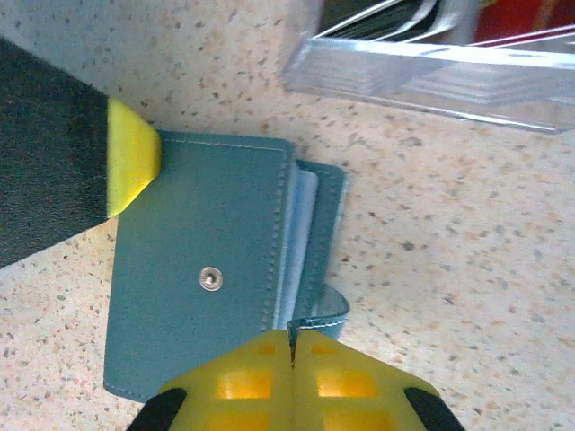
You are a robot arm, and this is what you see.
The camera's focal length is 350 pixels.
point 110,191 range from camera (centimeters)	10.3
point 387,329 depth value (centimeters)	13.2
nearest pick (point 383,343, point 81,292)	point 383,343
